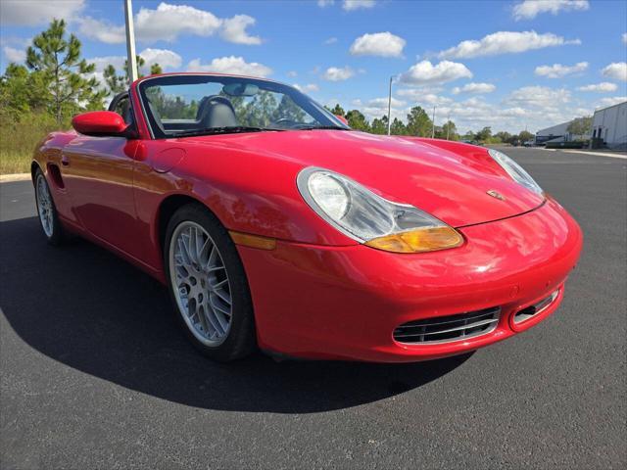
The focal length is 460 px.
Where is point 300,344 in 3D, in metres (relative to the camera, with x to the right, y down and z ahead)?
(-0.05, 0.39, 1.66)

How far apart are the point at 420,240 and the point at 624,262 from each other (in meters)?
2.94

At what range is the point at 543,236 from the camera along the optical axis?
180cm

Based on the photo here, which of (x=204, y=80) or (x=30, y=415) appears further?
(x=204, y=80)

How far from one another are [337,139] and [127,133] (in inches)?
44.8

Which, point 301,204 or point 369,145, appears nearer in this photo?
point 301,204

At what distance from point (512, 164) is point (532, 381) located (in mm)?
1230

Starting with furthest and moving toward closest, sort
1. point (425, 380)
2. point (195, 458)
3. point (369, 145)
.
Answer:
point (369, 145), point (425, 380), point (195, 458)

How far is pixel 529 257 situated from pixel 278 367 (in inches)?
44.0

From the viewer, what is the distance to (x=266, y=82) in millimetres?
3180

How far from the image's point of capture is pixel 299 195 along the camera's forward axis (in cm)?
162

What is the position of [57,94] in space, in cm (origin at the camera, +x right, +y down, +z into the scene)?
(-1351, -741, 2436)

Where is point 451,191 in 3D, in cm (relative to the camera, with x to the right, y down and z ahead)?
(56, -18, 188)

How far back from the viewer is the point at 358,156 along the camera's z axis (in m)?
2.06

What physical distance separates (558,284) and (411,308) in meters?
0.77

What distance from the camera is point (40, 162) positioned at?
3.82m

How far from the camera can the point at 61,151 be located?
10.9ft

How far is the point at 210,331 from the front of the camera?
2.09 meters

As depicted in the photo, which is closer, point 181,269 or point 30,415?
point 30,415

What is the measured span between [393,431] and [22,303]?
7.74ft

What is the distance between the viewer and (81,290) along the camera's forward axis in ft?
9.81

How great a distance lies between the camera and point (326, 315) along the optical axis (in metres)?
1.56

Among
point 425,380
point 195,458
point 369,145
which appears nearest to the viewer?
point 195,458
